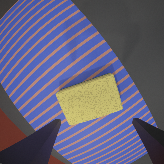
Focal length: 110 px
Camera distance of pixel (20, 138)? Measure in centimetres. The camera is 49.0 cm from pixel (20, 138).
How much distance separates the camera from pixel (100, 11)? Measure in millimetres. I'd say 179 mm.
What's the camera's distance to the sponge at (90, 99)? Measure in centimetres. I'd estimate 18.1 cm.
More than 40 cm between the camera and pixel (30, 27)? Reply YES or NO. NO
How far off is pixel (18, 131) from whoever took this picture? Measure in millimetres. Pixel (18, 131) sits about 517 mm away.
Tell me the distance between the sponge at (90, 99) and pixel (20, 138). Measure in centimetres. Estimated: 56.7 cm.
